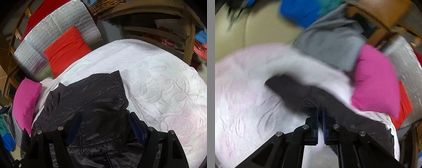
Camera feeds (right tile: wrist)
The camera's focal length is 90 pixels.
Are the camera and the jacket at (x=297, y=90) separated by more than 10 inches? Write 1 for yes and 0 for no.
0
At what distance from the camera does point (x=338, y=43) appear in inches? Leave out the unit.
12.8
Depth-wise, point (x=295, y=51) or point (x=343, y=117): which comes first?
point (x=343, y=117)
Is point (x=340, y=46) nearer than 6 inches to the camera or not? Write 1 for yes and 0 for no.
0
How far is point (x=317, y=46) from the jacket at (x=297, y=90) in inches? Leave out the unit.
7.5
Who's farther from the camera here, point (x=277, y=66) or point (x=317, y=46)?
point (x=317, y=46)
